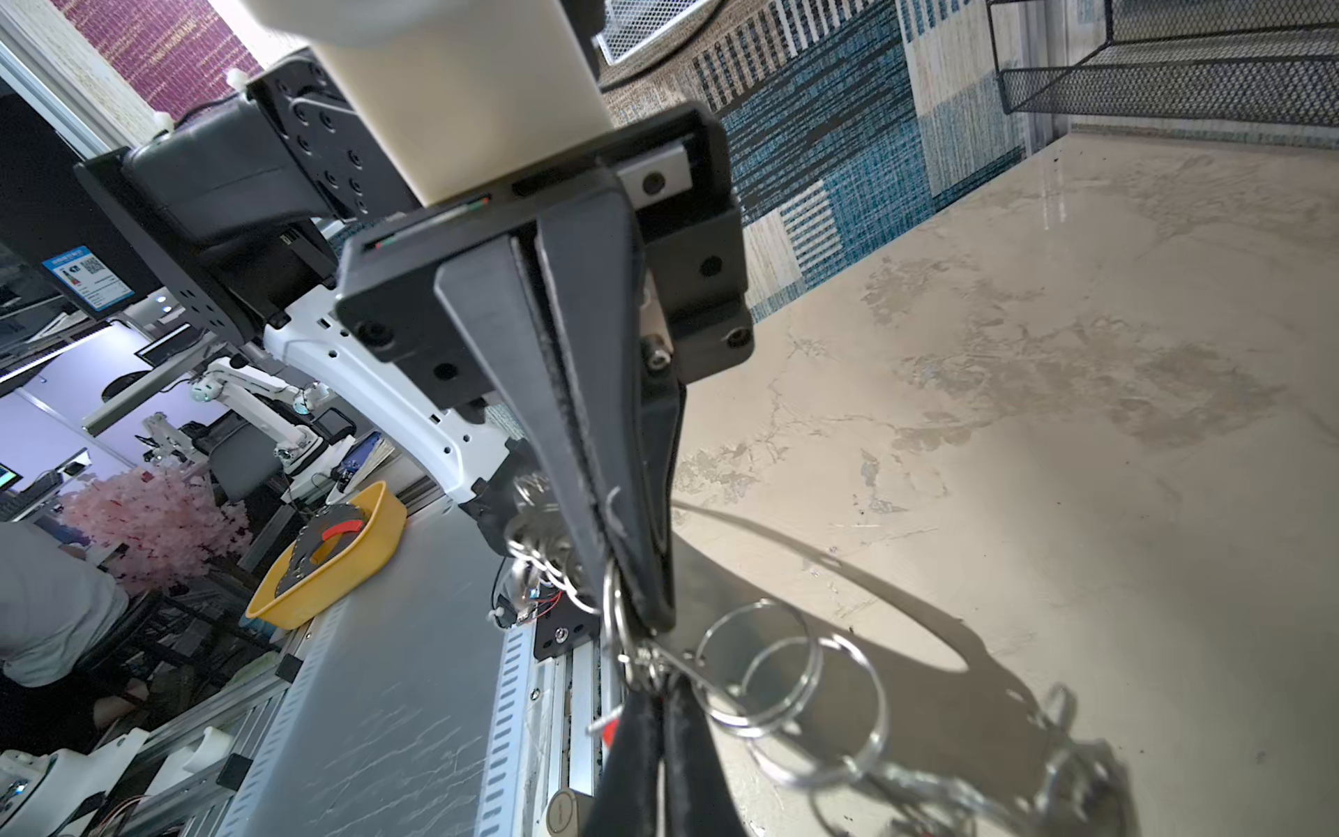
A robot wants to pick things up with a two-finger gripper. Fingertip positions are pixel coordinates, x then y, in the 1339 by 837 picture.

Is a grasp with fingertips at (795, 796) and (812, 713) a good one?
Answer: No

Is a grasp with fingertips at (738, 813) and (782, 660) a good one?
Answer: No

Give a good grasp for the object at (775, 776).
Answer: [[719, 682], [815, 792]]

